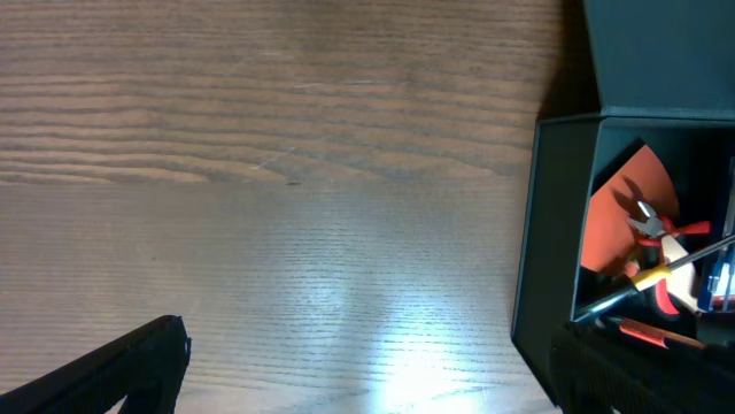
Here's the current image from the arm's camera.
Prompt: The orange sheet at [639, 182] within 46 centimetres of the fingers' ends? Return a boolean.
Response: True

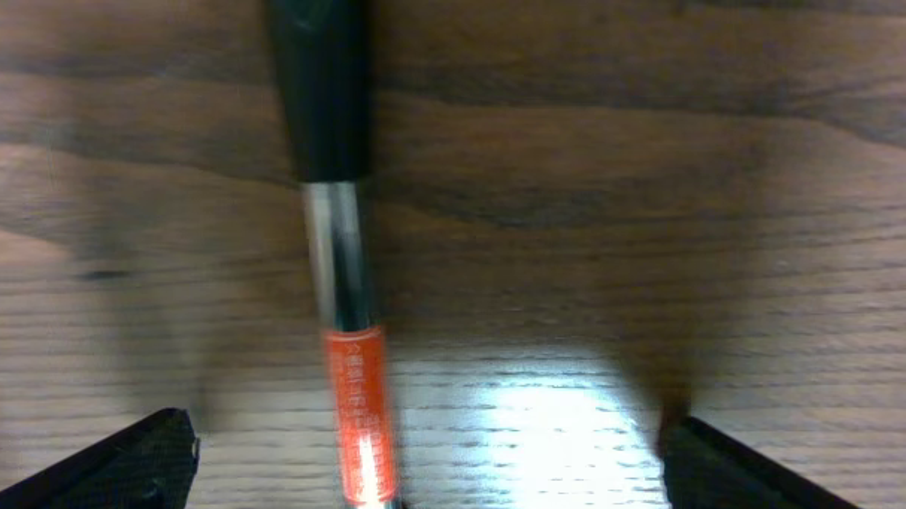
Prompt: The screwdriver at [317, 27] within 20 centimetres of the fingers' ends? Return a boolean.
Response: True

